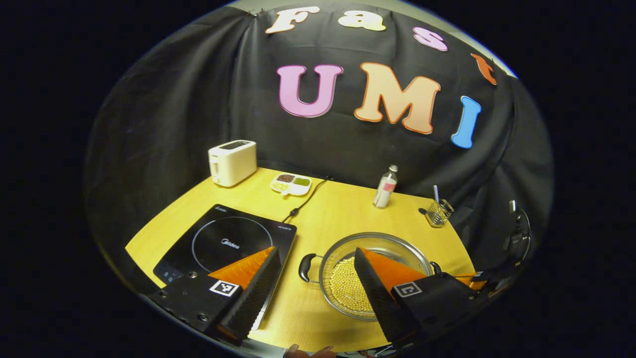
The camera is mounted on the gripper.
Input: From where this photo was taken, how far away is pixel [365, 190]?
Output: I'd say 70cm.
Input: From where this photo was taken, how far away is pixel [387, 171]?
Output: I'd say 69cm.
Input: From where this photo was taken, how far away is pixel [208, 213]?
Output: I'd say 35cm.
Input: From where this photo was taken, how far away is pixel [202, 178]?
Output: I'd say 68cm.
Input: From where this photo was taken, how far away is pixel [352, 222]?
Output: I'd say 50cm.
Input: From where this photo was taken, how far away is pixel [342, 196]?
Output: I'd say 64cm.
